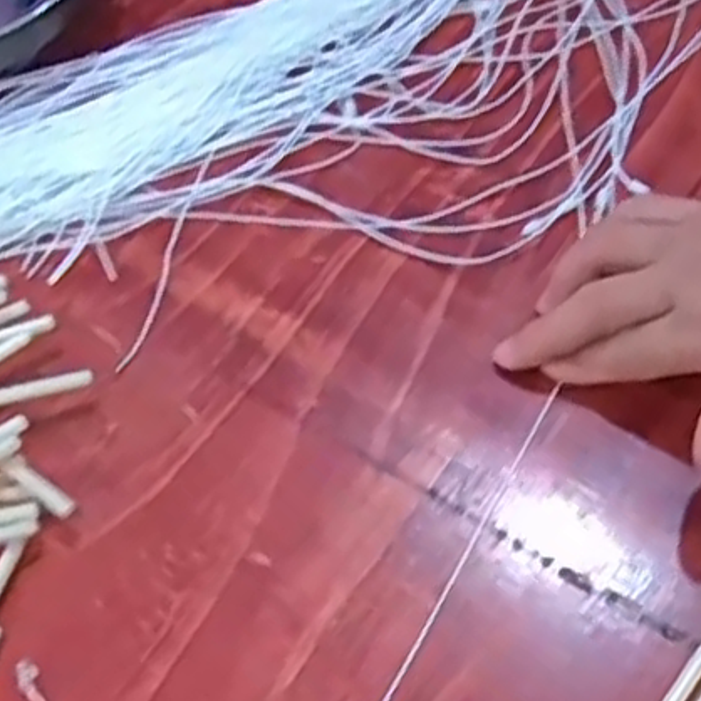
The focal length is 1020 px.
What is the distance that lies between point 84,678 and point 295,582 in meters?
0.08

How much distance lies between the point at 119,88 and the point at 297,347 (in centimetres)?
17.5

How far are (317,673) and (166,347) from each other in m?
0.15

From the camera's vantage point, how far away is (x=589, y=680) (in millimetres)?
346

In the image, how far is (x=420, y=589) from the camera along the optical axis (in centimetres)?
36.8

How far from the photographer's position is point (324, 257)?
1.476 feet

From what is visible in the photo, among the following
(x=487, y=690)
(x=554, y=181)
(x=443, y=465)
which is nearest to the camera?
(x=487, y=690)

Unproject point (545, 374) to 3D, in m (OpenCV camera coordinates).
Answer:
(0.078, 0.010, 0.400)

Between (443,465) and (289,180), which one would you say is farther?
(289,180)

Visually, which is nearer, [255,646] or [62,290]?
[255,646]

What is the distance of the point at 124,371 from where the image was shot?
434 mm

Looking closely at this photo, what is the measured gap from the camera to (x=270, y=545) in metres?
0.39

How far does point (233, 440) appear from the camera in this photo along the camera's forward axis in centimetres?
41.1

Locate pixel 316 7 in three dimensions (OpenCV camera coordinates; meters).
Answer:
(-0.018, -0.176, 0.519)

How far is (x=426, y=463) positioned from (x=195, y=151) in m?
0.20

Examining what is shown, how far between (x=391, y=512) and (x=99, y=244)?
0.19 meters

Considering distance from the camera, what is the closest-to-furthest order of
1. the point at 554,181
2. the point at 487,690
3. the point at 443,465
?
the point at 487,690
the point at 443,465
the point at 554,181

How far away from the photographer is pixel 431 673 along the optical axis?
355 mm

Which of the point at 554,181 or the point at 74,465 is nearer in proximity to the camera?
the point at 74,465

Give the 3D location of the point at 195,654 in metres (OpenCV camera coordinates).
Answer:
(-0.054, 0.107, 0.370)

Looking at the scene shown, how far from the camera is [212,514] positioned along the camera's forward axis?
0.39 meters

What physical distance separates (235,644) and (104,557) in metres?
0.06

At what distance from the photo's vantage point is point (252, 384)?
0.42 metres
